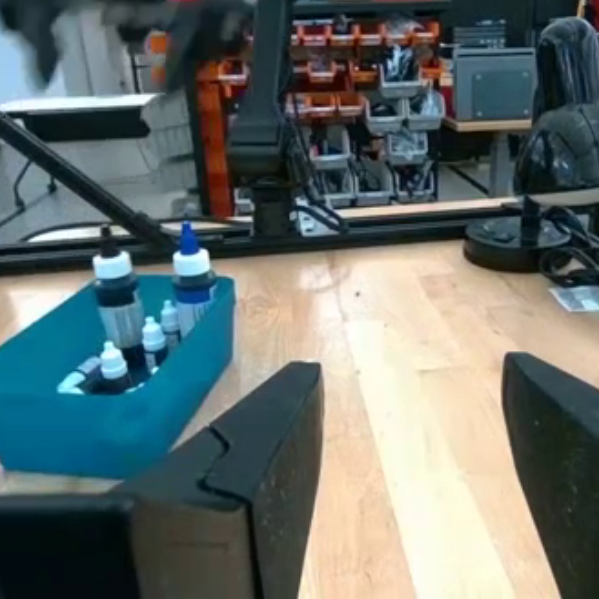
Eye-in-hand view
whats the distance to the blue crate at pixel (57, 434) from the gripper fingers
31.7 cm
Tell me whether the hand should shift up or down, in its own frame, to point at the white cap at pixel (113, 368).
Down
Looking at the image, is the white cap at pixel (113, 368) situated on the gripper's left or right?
Left
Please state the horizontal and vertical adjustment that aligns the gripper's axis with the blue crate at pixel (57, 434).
19.1 cm left; 15.7 cm down
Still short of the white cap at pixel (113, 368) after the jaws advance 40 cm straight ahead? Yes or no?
No
